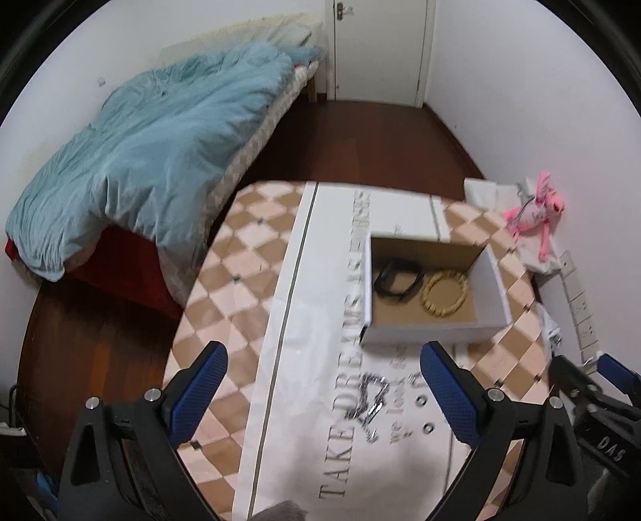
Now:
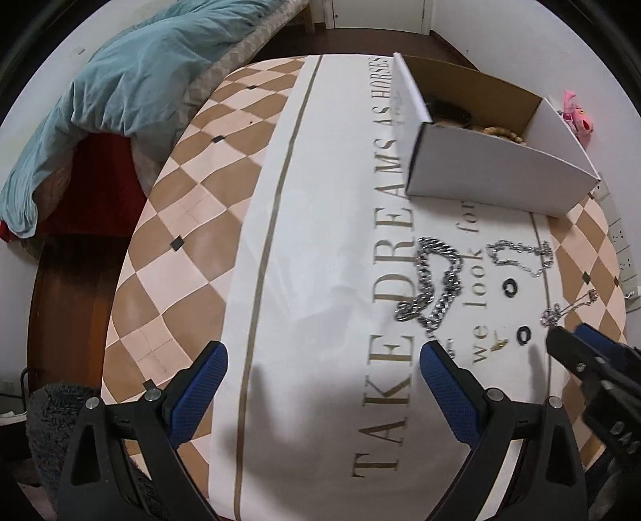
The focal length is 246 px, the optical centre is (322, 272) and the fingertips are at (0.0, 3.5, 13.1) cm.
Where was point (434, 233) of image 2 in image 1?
[374, 369]
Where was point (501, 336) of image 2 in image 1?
[410, 428]
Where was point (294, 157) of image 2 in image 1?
[291, 308]
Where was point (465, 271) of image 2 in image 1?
[390, 392]
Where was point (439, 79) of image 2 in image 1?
[398, 247]
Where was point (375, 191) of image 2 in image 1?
[341, 342]
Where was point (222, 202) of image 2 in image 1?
[245, 337]
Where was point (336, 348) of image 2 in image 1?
[311, 431]
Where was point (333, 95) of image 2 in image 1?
[322, 246]
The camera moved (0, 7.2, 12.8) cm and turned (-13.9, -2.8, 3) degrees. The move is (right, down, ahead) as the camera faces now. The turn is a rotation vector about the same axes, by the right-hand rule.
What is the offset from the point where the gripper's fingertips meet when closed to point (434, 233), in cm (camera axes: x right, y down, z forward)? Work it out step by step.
Match in image 1: (374, 369)
Lens distortion: too large to triangulate
Depth by eye ~ 16.1 cm
Right of the camera ~ 8.0 cm
Down from the camera ~ -2.8 cm
From the fingertips = (right, down, depth) - fingertips = (8.0, -2.8, 16.1) - (0.0, 3.5, 13.1) = (8.0, -6.3, 3.0) cm
If I closed now, would that point be between the fingertips? no
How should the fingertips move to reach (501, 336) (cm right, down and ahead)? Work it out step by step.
Match in image 1: (410, 428)
Lens distortion: too large to triangulate
Depth by eye ~ 13.3 cm
Right of the camera ~ 12.4 cm
Down from the camera ~ 4.4 cm
From the fingertips = (right, down, depth) - fingertips = (12.4, 4.4, 13.3) - (0.0, 3.5, 13.1) = (12.4, 0.9, 0.2) cm
If I closed now, would that point be between the fingertips? no
